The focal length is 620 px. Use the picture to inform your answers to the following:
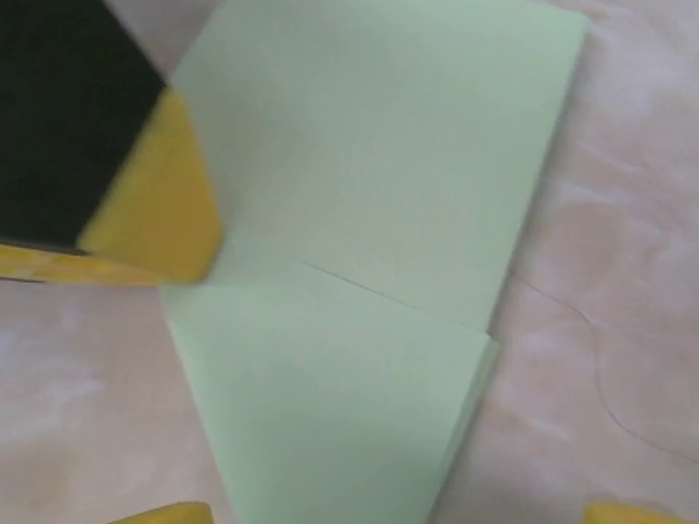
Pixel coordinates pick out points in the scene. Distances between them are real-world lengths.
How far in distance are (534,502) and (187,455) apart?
8.1 cm

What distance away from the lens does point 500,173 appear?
169 millimetres

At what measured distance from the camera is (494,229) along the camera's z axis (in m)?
0.162

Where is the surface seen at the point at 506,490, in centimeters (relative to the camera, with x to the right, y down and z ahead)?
(3.5, 5.1, 13.2)

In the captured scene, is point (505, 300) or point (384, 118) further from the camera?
point (384, 118)

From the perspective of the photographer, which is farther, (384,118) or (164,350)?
(384,118)

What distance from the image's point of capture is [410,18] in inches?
7.87

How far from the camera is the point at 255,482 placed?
141mm

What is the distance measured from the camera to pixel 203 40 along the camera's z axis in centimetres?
20.8

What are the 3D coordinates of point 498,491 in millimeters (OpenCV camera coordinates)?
(33, 51, 132)

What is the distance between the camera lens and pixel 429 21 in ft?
0.650

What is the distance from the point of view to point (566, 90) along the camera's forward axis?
0.179 m

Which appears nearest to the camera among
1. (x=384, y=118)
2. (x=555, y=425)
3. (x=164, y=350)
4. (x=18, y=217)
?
(x=18, y=217)

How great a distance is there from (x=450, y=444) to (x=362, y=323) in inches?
1.45

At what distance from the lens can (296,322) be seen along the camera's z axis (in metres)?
0.158

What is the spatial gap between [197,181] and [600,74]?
0.403ft

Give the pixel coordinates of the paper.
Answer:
(365, 152)

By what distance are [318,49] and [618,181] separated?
0.100 m
